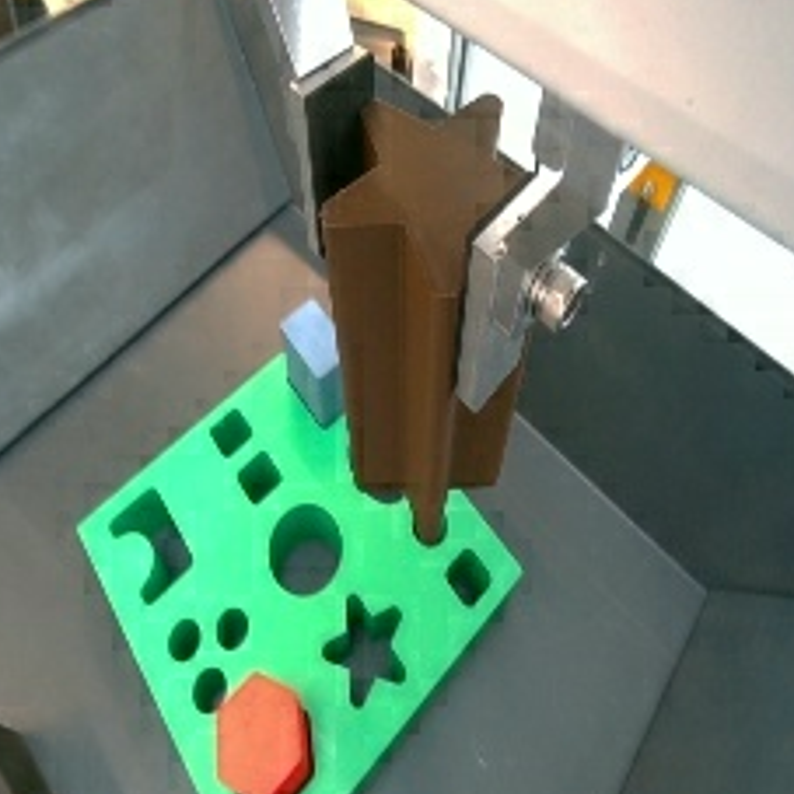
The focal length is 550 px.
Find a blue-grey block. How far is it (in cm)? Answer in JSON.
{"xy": [309, 334], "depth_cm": 41.1}
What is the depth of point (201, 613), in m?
0.371
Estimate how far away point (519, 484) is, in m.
0.474
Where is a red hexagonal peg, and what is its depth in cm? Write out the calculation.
Position in the image: (267, 757)
Opposite edges: (218, 743), (309, 743)
Size in pixels = 309 − 218 = 91 px
Actual size ≈ 4.9 cm
Depth = focal length × actual size ÷ size in pixels = 550 × 4.9 ÷ 91 = 29.6 cm
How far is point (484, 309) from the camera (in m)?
0.109
